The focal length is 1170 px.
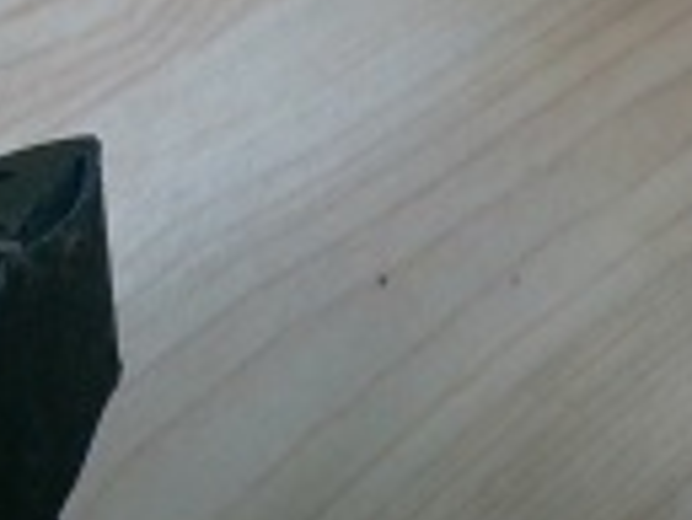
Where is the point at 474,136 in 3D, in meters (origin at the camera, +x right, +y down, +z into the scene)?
(0.016, -0.015, 0.146)

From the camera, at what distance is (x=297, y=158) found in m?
0.144

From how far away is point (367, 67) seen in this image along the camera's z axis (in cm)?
15.0

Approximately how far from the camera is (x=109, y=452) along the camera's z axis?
5.09 inches

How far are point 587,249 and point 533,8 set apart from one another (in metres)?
0.035

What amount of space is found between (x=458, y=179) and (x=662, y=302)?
2.9 cm

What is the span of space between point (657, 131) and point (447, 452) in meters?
0.050

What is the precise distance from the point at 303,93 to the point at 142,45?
0.86 inches

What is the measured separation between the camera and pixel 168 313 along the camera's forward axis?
136mm

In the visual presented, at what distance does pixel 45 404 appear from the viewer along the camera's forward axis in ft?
0.275

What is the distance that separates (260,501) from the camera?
127mm

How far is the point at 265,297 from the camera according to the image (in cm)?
13.7

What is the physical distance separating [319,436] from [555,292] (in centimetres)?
3.3

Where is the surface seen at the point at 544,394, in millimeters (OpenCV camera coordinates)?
(23, 15, 132)

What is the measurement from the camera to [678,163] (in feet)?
0.474

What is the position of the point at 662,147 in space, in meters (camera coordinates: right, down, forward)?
(0.040, -0.014, 0.145)

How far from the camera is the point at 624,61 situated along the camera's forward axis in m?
0.150
